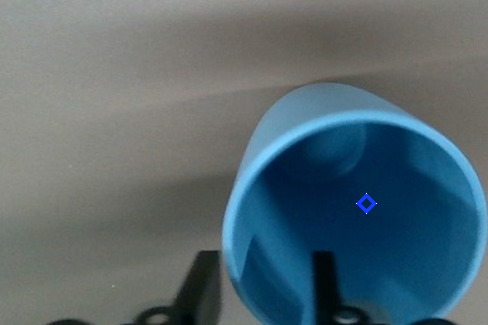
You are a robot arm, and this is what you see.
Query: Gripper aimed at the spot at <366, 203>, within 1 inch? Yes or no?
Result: no
